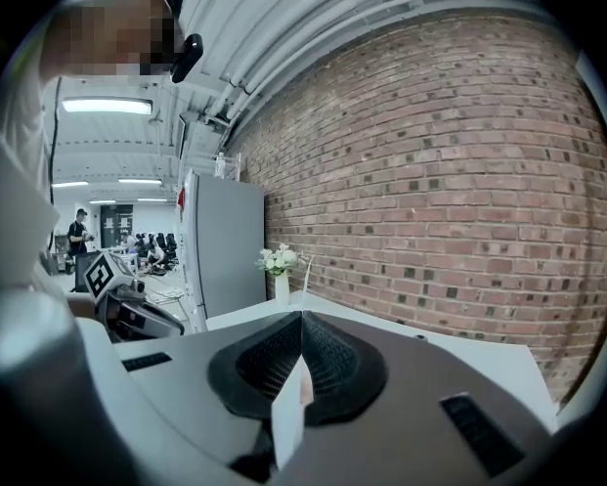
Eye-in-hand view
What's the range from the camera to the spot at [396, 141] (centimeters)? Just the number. 51.4
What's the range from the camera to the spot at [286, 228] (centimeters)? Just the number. 106.7
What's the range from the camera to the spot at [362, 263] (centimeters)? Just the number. 68.5
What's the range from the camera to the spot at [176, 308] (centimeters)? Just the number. 170.8
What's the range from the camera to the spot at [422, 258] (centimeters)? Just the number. 49.4
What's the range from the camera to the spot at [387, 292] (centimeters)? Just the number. 60.0
